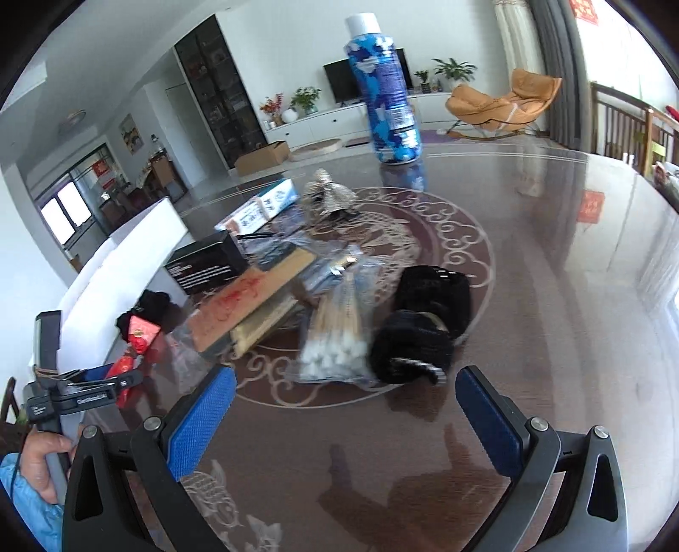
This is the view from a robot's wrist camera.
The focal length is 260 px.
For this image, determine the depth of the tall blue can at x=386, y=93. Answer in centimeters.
Around 33.0 centimeters
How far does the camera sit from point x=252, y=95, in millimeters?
Around 2375 millimeters
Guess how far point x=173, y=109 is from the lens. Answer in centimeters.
Around 310.6 centimeters
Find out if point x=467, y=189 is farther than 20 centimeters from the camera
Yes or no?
Yes
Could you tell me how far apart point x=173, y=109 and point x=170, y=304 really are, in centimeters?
Around 519.8 centimeters
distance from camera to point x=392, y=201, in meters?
Around 0.328 meters
